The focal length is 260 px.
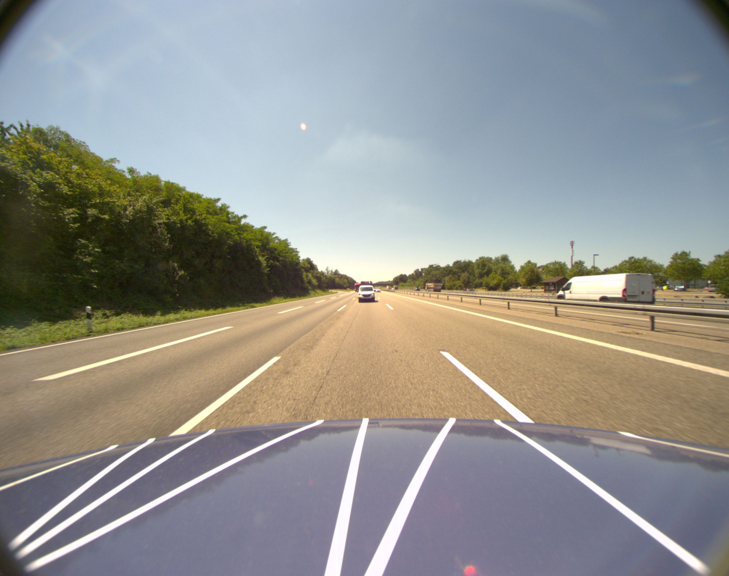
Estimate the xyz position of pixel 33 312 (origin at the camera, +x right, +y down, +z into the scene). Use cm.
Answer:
(-1413, 94, 1087)

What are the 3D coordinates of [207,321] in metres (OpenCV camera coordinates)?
(-8.73, 1.67, 14.10)

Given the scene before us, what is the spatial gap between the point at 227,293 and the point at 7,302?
51.5ft

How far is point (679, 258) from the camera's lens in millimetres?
56794

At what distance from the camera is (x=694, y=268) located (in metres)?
54.8

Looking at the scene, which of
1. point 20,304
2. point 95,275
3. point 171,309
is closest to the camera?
point 20,304

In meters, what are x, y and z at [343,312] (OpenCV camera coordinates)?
(-1.53, 1.46, 17.23)

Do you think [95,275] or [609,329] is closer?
[609,329]

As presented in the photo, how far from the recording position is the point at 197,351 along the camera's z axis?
7.16m

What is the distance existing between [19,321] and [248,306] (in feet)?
41.9

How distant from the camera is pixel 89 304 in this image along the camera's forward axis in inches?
514

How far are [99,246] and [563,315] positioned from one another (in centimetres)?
2661

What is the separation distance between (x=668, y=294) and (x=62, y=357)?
26743 millimetres

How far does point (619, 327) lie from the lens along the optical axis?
9251mm

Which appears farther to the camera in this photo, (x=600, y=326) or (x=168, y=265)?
(x=168, y=265)

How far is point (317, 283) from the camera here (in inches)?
2970

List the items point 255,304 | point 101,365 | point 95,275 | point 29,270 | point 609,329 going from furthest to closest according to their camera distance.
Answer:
point 255,304 → point 95,275 → point 29,270 → point 609,329 → point 101,365

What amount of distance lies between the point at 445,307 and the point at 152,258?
2064 cm

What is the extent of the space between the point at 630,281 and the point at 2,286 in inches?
1288

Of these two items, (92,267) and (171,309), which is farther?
(171,309)

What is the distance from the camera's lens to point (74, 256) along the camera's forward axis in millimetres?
13410

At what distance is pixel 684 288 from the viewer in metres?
14.7

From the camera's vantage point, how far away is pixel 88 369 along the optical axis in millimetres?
5648
